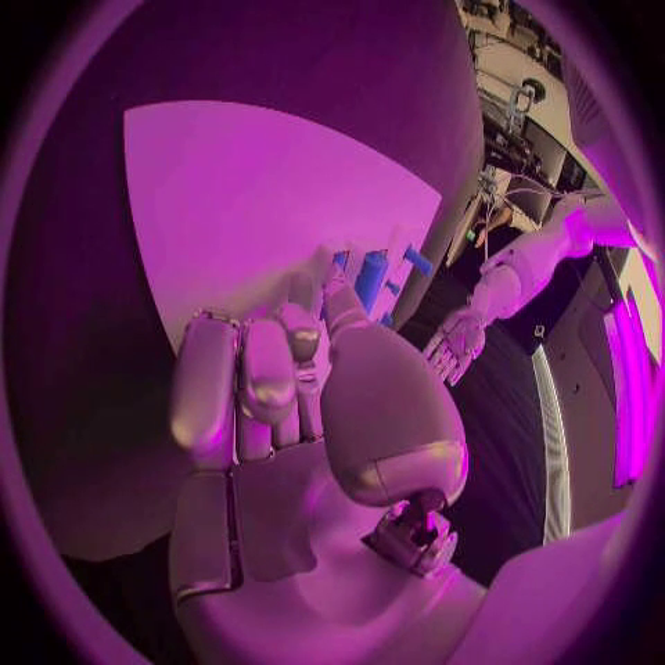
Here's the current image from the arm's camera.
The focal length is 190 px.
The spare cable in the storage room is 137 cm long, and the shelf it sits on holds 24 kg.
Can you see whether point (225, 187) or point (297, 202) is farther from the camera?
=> point (297, 202)
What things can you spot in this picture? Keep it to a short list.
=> A robot hand in the foreground, a pale board, several blue pieces, a second robot arm and hand, and a cluttered background with cables.
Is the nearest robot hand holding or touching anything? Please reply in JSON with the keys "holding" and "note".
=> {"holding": null, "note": "No object is clearly visible in the hand's grip; its fingertips are near the pale panel and blue pieces, but contact can't be confirmed."}
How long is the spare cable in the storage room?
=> The spare cable is 137 cm long.
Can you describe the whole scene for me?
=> A fisheye view with a strong purple tint looks along a robot hand towards a pale panel with some blue pieces near its edge. Another robot arm with a hand reaches in from the right. Behind it are cables and assorted equipment.
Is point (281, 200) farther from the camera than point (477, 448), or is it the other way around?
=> point (477, 448)
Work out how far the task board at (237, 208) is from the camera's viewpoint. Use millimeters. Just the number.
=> 76
